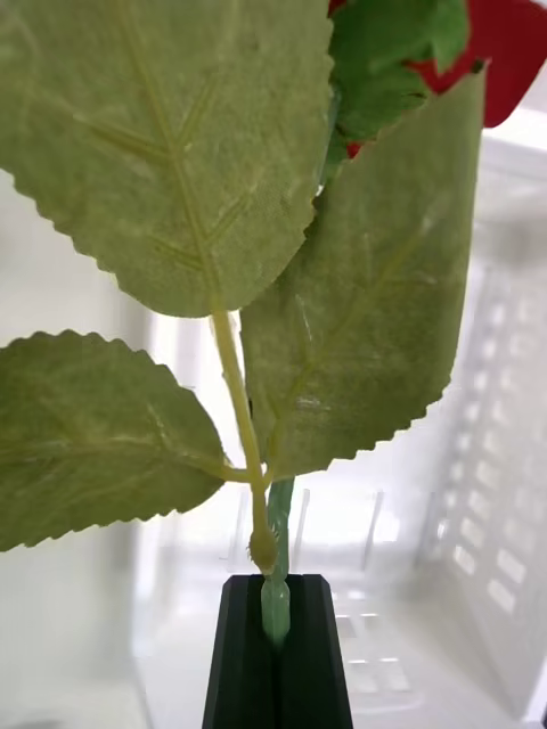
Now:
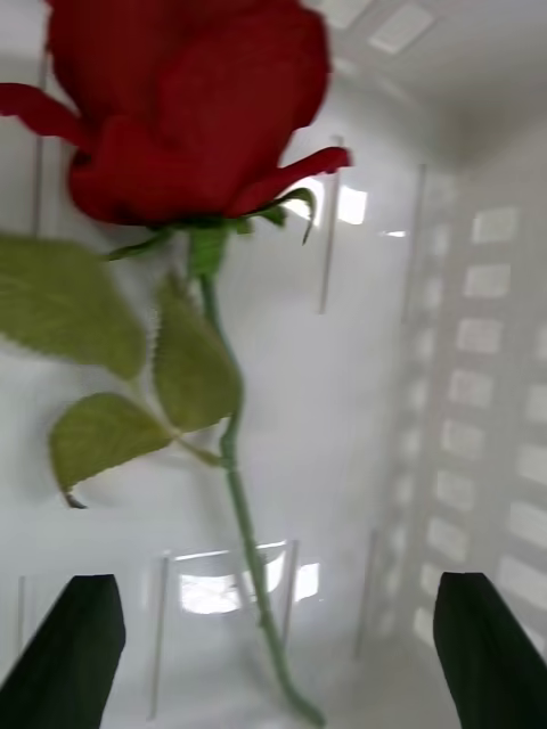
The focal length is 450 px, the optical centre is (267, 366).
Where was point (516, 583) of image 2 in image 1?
[515, 535]
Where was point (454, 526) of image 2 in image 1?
[485, 497]
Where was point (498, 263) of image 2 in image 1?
[531, 338]
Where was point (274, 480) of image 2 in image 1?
[372, 455]
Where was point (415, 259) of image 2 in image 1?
[477, 327]
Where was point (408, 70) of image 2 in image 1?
[479, 217]
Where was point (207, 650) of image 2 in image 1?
[326, 543]
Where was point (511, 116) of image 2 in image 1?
out of view
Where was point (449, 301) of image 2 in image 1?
[499, 354]
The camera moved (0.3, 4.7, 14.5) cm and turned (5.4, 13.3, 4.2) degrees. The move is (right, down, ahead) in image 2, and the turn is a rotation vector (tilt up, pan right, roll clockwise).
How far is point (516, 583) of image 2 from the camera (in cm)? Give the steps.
Match in image 1: (515, 535)
Lens distortion: small
With the camera's turn undone = (515, 535) rotated by (-5.4, -13.3, -4.2) degrees = (411, 552)
Shift in x = 411 - 516 = -105 px
Pixels from centre = 411 - 267 = 144 px
Depth = (focal length · move right - pixels from centre · move ahead) / shift = (450 · 0.3 - 144 · 14.5) / (-105) = (135 - 2088) / (-105) = -1953 / (-105) = 18.6 cm
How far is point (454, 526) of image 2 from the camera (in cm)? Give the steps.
Match in image 1: (485, 497)
Lens distortion: small
With the camera's turn undone = (485, 497) rotated by (-5.4, -13.3, -4.2) degrees = (381, 520)
Shift in x = 381 - 454 = -73 px
Pixels from centre = 381 - 267 = 114 px
Depth = (focal length · move right - pixels from centre · move ahead) / shift = (450 · 0.3 - 114 · 14.5) / (-73) = (135 - 1653) / (-73) = -1518 / (-73) = 20.8 cm
